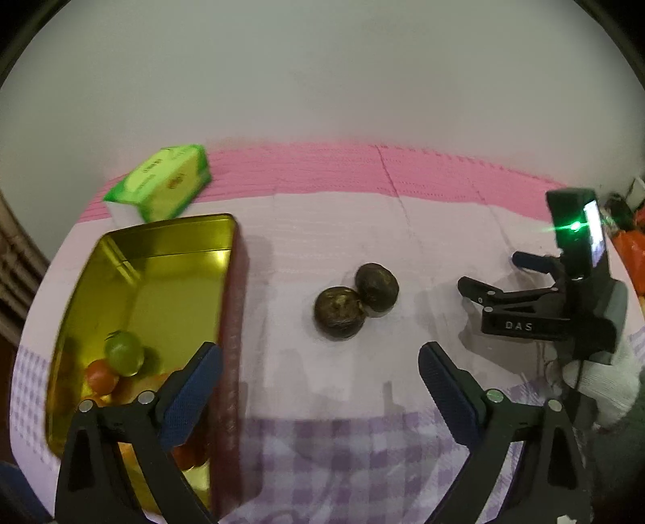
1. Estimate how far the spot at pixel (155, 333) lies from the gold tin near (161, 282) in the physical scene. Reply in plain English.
The distance is about 5.5 centimetres.
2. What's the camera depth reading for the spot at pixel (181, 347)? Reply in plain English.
It's 17.7 centimetres away.
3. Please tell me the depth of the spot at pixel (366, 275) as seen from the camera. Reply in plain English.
Close to 18.5 centimetres.
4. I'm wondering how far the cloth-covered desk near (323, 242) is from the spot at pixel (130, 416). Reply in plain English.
About 21.8 centimetres.
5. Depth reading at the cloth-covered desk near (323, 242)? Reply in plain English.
Looks like 24.6 centimetres.
